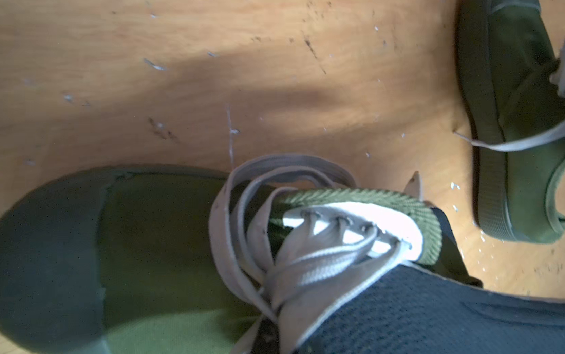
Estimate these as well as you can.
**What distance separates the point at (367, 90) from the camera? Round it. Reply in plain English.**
0.20 m from the camera.

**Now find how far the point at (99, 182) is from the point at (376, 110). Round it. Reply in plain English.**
Roughly 0.20 m in a straight line.

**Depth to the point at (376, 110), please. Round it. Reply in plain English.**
Roughly 0.20 m from the viewpoint.

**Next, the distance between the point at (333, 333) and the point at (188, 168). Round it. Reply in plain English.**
approx 0.11 m

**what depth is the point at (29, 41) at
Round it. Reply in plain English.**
0.11 m or so.

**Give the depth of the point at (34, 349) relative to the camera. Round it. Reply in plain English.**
The point at (34, 349) sits about 0.10 m away.

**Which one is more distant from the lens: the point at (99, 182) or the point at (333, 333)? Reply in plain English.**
Probably the point at (99, 182).

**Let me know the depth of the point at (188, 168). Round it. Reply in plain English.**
I'd say 0.13 m.

